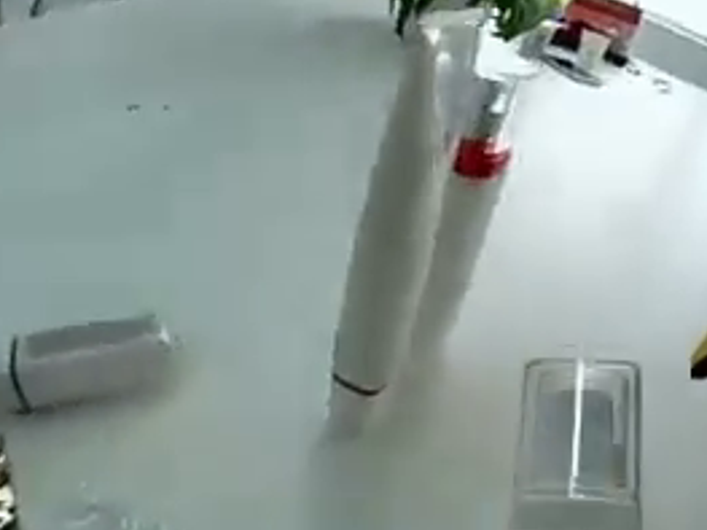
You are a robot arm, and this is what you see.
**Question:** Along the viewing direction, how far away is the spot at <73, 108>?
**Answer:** Approx. 53.4 cm

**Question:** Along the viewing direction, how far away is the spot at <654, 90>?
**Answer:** Approx. 122.4 cm

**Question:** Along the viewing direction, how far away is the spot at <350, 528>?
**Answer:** Approx. 22.4 cm

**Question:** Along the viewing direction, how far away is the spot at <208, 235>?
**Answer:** Approx. 38.6 cm

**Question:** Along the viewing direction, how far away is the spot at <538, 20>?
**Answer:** Approx. 96.8 cm

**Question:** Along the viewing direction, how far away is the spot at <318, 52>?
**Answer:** Approx. 81.0 cm

